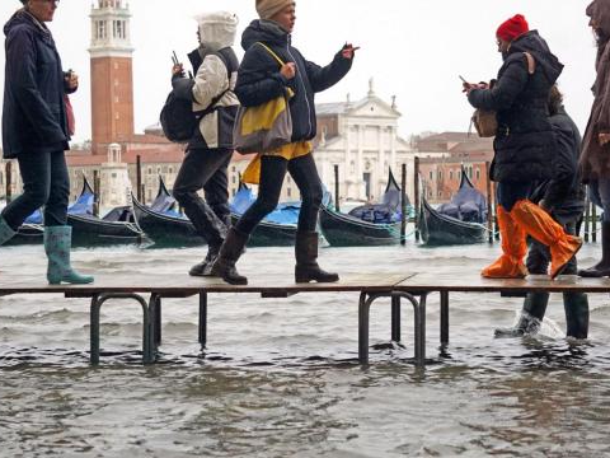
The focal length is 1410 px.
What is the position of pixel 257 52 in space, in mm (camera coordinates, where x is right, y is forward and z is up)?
(-189, 5607, 699)

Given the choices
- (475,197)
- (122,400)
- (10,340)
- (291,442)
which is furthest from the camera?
(475,197)

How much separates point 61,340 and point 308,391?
248 cm

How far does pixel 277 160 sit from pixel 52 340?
2405mm

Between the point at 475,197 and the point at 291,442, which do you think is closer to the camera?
the point at 291,442

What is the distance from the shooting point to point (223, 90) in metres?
6.09

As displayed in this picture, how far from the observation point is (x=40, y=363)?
6376mm

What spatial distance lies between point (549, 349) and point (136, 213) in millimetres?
21946

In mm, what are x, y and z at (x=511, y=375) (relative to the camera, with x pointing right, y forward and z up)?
(842, 5777, -599)

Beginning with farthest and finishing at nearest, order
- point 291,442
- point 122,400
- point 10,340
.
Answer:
point 10,340, point 122,400, point 291,442

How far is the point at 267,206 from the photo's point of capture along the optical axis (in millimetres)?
5823

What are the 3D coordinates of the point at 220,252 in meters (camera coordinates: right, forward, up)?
(-0.36, 5.94, -0.10)

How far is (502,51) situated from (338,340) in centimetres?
209

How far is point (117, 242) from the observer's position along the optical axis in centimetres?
3022

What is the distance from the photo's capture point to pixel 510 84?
5.85m

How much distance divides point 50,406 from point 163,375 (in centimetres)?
86

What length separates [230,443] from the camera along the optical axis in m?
4.39

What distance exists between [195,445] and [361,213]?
103 ft

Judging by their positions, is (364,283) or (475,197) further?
(475,197)

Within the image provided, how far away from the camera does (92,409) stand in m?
5.02

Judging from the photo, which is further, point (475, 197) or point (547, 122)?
point (475, 197)

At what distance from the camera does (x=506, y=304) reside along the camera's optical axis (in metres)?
10.4

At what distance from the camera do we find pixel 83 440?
4.44 metres
